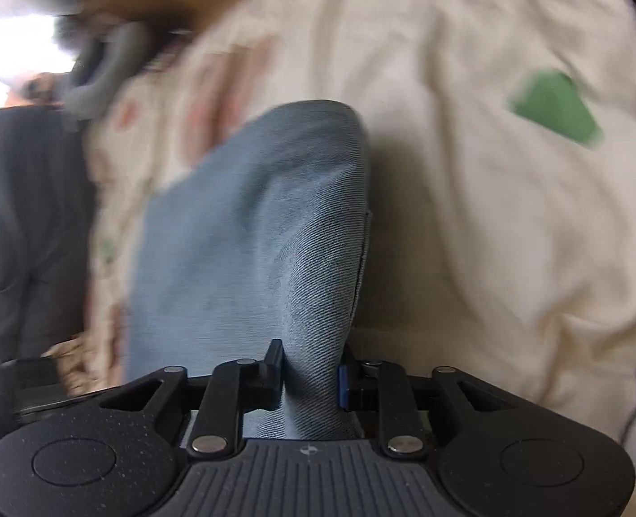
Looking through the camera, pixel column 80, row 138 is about 66.7 cm away.
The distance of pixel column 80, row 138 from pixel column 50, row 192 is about 16.2 cm.
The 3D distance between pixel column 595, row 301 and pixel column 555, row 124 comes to 9.3 cm.
